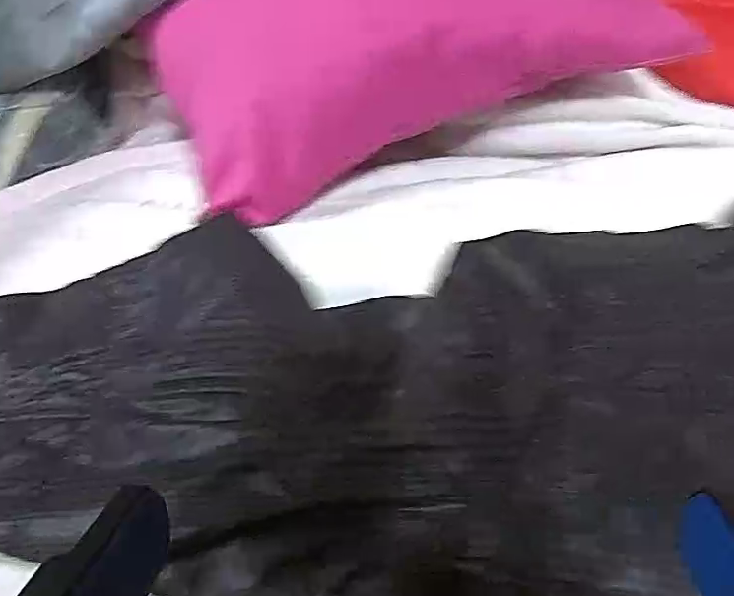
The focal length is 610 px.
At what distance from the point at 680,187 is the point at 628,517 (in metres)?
0.277

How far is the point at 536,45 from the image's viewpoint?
35.8 centimetres

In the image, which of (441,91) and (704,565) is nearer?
(704,565)

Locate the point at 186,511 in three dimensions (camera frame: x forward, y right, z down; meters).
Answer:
(0.172, -0.056, 0.065)

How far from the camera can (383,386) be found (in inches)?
8.49

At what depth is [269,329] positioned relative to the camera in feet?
0.740

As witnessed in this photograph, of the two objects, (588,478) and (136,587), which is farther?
(588,478)

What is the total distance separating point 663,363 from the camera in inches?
9.34

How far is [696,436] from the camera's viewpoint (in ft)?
0.683

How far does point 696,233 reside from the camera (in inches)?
12.12

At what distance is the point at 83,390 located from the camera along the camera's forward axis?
237 millimetres

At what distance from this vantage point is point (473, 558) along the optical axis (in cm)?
17.5

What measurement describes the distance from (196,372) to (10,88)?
16.55 inches

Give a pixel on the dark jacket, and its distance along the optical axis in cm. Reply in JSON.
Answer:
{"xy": [619, 429], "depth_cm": 21.3}

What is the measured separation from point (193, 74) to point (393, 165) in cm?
15.2

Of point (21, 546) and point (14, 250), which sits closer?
point (21, 546)

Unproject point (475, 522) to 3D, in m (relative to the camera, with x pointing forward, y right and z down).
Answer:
(0.181, 0.034, 0.071)

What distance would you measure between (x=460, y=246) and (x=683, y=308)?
0.114 meters
